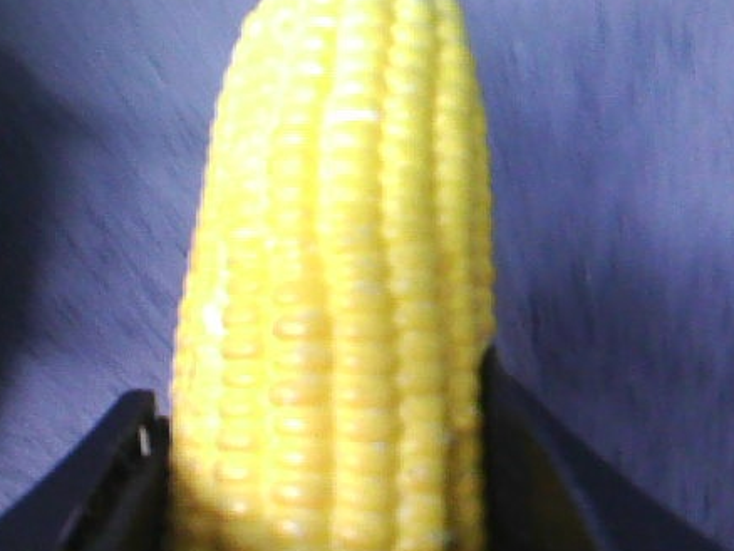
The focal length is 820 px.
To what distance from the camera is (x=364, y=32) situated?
106 millimetres

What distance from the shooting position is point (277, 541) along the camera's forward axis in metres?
0.09

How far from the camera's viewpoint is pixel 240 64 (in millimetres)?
113

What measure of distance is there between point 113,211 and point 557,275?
131 mm

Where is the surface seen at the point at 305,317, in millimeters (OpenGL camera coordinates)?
(-7, -5, -92)

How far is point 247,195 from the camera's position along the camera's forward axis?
100 mm

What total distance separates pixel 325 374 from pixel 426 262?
19mm

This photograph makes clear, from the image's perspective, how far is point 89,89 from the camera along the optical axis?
0.26m

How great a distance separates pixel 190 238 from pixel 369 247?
6.02 inches

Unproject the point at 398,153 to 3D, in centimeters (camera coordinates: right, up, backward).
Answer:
(0.4, 1.5, -10.1)

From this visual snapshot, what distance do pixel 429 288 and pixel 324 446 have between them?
2.3 centimetres

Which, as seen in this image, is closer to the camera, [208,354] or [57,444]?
[208,354]

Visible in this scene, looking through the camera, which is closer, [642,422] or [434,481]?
[434,481]

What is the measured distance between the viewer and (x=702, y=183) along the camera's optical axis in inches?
8.37

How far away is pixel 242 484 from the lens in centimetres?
8.7

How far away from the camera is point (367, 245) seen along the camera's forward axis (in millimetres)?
96

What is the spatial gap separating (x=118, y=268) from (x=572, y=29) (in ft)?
0.48

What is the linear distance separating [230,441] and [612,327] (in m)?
0.14

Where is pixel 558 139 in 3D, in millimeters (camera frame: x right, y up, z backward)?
(51, 36, -223)

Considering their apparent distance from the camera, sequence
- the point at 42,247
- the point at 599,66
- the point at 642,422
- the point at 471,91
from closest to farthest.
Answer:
the point at 471,91, the point at 642,422, the point at 599,66, the point at 42,247

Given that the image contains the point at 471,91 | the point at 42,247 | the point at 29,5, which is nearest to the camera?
the point at 471,91

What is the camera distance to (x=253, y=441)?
0.292ft

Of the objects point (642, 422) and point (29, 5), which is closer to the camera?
point (642, 422)
